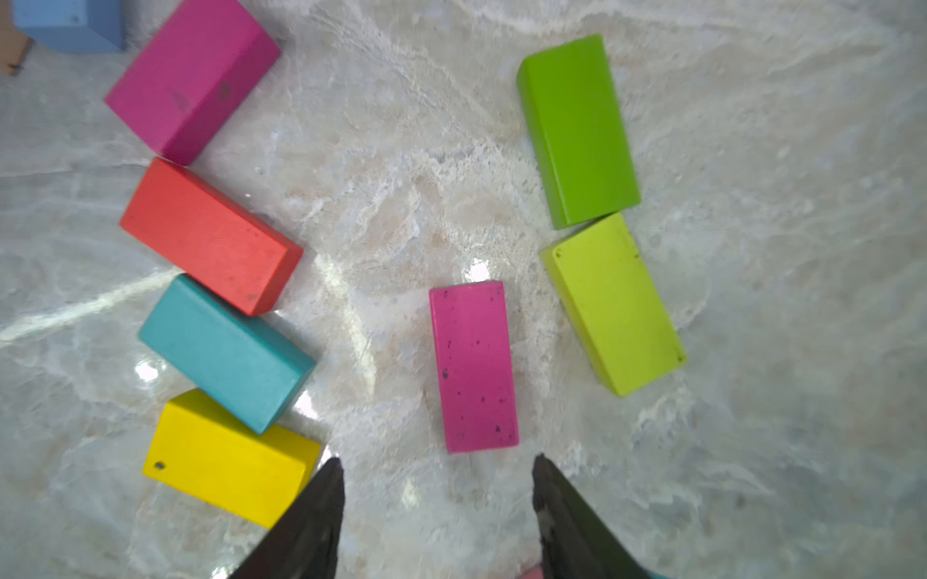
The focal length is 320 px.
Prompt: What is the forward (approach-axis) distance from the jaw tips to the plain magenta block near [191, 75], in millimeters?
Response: 76 millimeters

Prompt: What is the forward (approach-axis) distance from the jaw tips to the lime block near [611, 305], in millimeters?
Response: 44 millimeters

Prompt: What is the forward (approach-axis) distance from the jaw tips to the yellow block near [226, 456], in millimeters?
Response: 22 millimeters

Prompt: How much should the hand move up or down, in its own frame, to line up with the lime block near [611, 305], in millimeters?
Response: up by 29 millimeters

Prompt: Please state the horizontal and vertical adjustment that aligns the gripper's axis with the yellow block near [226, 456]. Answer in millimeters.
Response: left by 84 millimeters, then down by 22 millimeters

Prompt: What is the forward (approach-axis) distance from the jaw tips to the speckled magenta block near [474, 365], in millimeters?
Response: 35 millimeters

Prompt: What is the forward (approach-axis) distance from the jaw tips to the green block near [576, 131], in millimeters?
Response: 67 millimeters

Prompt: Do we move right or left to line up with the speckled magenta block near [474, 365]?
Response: right

